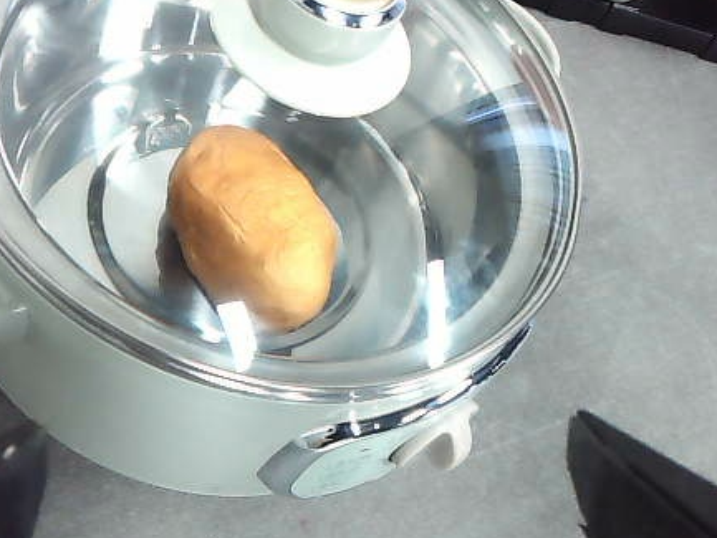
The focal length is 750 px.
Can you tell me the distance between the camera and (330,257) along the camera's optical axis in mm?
308

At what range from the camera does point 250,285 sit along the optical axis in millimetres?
294

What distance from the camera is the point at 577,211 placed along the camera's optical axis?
0.297 meters

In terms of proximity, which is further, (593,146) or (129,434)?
(593,146)

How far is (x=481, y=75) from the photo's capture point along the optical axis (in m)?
0.343

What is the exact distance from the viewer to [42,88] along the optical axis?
297 millimetres

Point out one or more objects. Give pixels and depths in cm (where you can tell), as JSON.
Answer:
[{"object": "potato", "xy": [252, 225], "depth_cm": 29.1}, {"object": "glass lid", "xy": [265, 108]}]

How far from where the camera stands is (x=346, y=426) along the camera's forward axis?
9.62 inches

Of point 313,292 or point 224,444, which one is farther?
point 313,292

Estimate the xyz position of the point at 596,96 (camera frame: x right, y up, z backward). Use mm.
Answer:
(179, 130, -575)

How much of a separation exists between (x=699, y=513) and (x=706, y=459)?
393mm

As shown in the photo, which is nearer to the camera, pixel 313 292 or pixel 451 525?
pixel 313 292

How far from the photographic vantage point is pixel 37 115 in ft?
0.974

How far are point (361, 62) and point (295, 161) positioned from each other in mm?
99

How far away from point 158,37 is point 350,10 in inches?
6.17

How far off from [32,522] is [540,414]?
13.51 inches

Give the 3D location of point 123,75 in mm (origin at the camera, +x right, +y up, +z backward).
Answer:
(-110, 91, -347)

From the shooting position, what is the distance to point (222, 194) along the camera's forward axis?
0.957 feet
